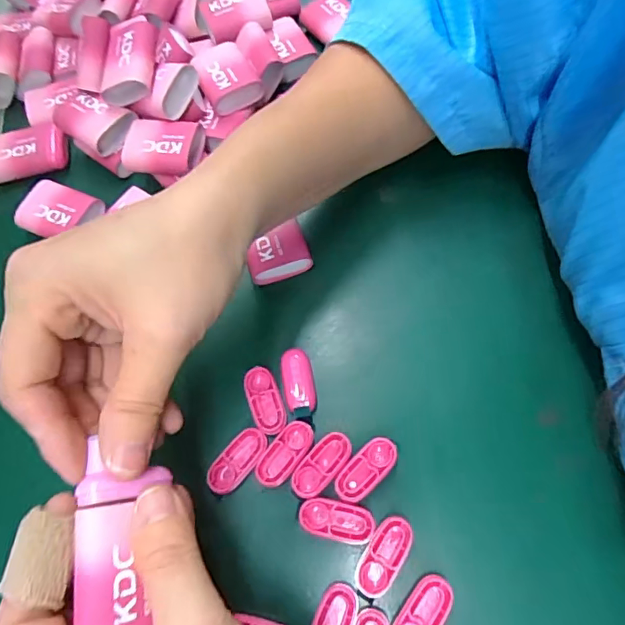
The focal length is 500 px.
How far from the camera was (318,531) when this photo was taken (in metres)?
0.223

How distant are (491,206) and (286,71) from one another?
16.3cm

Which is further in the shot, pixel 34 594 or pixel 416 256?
pixel 416 256

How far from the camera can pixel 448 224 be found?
0.284m

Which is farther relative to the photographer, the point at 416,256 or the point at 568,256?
the point at 416,256

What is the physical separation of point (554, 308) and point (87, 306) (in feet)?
0.727

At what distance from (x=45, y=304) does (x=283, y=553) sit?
18.2 centimetres

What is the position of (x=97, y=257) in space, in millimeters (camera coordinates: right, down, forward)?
(-72, -18, 165)

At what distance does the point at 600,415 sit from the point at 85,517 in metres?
0.224

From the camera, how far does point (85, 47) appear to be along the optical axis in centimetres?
29.9

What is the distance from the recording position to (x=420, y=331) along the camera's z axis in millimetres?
272

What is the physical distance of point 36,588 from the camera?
0.153 metres

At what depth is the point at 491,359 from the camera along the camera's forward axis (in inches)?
10.19

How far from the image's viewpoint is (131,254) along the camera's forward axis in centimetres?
16.8

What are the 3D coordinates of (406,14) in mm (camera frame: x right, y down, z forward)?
(44, -139, 231)

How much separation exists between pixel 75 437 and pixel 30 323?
1.68 inches

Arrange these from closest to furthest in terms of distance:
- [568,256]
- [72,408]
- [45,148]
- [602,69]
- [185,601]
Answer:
1. [185,601]
2. [72,408]
3. [602,69]
4. [568,256]
5. [45,148]

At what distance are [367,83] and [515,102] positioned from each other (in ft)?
0.245

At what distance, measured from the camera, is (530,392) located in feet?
0.813

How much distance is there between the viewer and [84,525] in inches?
6.34

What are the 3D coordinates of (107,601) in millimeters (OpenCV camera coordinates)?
(-65, 91, 157)

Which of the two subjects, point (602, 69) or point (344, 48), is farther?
point (344, 48)

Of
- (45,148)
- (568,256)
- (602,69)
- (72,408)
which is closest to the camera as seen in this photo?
(72,408)
